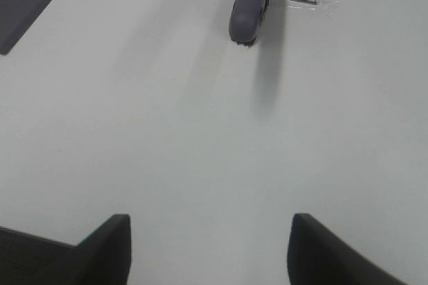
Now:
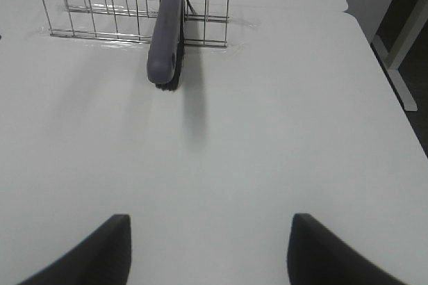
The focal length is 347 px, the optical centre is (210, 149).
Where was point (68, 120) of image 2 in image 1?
[137, 63]
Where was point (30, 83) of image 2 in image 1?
[105, 16]
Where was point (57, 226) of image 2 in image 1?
[113, 171]
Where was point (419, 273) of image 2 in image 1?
out of view
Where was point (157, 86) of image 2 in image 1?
[233, 40]
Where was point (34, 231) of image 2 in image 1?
[92, 172]
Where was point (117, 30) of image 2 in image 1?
out of view
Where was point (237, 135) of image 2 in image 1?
[310, 108]
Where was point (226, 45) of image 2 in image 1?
[316, 1]
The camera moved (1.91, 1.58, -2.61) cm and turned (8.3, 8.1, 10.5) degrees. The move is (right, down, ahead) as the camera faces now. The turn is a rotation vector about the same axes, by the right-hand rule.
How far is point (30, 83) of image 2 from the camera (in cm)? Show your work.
In image 1: (105, 16)
Lens distortion: small
With the camera's turn undone = (105, 16) rotated by (-8.3, -8.1, -10.5) degrees = (36, 91)
Shift in y = 91 - 83 = 8 px, too small to triangulate
Depth by eye ~ 49.8 cm
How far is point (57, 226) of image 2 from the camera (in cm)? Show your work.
In image 1: (113, 171)
Lens distortion: small
With the camera's turn undone = (113, 171) rotated by (-8.3, -8.1, -10.5) degrees = (66, 248)
Shift in y = 248 - 226 = 22 px
Pixels from centre = 248 - 149 = 99 px
Depth = (focal length * move down - pixels from centre * move ahead) / shift = (347 * 1.58 - 99 * (-2.61)) / 22 = (548.26 - (-258.39)) / 22 = 806.65 / 22 = 36.7 cm
